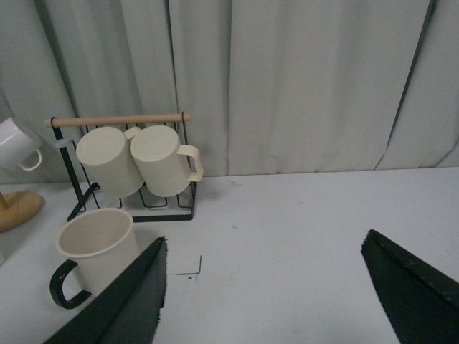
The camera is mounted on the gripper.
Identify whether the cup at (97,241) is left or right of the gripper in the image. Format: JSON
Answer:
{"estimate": "left"}
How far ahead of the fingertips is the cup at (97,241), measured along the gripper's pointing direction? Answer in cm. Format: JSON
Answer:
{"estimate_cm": 23.7}
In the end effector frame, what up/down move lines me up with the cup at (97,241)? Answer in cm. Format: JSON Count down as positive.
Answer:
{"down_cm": 22.5}
